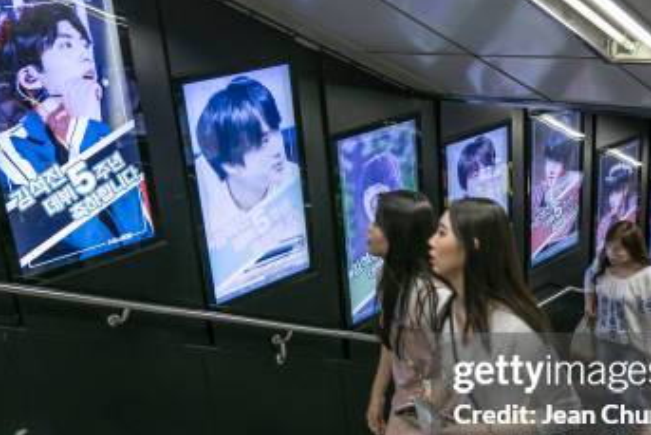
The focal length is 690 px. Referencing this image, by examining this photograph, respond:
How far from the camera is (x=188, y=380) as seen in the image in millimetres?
4019

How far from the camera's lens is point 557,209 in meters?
6.57

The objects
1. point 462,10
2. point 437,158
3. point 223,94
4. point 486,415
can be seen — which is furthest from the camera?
point 437,158

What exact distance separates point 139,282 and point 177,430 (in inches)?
35.2

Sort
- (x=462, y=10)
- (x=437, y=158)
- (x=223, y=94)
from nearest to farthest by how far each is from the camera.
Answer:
(x=462, y=10), (x=223, y=94), (x=437, y=158)

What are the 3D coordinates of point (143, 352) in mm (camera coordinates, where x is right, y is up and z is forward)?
(-1011, -749, 3800)

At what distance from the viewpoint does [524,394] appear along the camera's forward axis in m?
1.78

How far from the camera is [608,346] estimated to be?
3534 millimetres

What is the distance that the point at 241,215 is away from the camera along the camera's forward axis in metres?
4.26

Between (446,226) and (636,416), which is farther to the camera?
(636,416)

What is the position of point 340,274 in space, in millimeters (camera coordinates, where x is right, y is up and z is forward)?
(110, -415, 4995)

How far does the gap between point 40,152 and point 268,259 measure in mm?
1593

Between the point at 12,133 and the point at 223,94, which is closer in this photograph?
the point at 12,133

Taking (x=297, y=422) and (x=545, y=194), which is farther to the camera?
(x=545, y=194)

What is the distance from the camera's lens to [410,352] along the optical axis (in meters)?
2.19

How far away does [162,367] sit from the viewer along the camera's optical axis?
3.89 m

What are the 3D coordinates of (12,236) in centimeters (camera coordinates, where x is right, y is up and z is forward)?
(-150, -9, 332)

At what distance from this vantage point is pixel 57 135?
343 centimetres

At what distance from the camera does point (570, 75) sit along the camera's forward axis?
151 inches

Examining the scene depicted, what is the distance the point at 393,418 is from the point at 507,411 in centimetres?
63

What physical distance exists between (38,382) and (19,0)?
1.82 m

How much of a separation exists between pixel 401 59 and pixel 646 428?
2.63m

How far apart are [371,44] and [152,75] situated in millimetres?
1349
